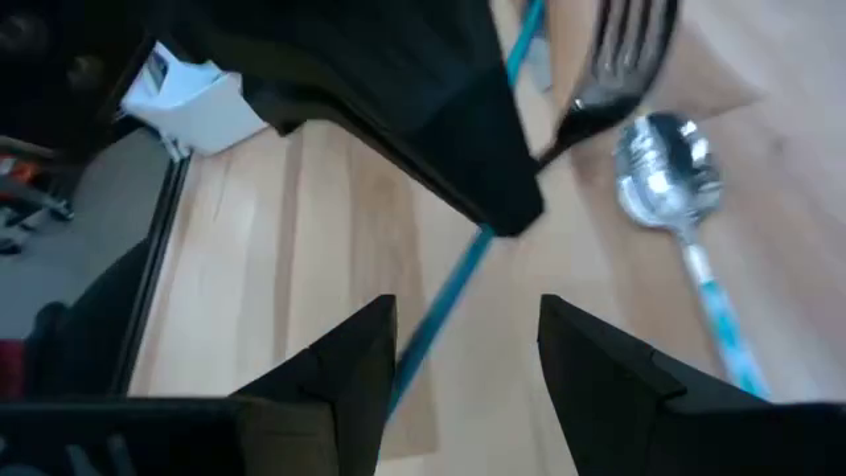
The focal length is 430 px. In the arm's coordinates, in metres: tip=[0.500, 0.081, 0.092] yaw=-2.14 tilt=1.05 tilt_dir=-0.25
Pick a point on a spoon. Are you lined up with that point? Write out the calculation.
Spoon: pixel (668, 173)
Spot straight below the gripper: (555, 390)
Offset right in the picture ~ 0.063 m
Offset up in the picture ~ 0.072 m
Picture right, in the arm's axes = (cos(yaw), sin(yaw)) = (cos(-2.14), sin(-2.14)) = (-0.539, -0.842)
Picture up, in the arm's axes = (-sin(yaw), cos(yaw)) = (0.842, -0.539)
Move = offset right * picture right + offset up * picture up = 0.063 * (-0.539, -0.842) + 0.072 * (0.842, -0.539) = (0.027, -0.092) m
Target = tip + move = (0.500, 0.081) + (0.027, -0.092) = (0.527, -0.011) m
Length of the move = sqrt(0.027**2 + (-0.092)**2) = 0.096 m
Lined up (within 0.02 m)? 0.096 >= 0.02, so no
